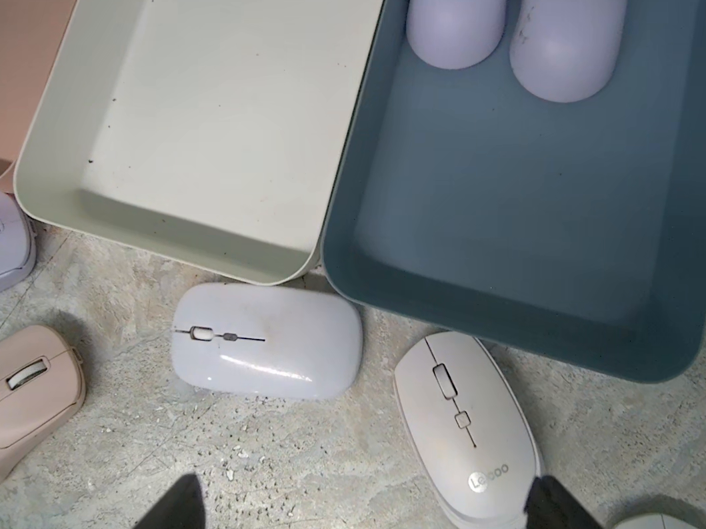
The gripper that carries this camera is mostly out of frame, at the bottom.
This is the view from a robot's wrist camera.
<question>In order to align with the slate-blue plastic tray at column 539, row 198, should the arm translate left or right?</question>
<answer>Right, I think.</answer>
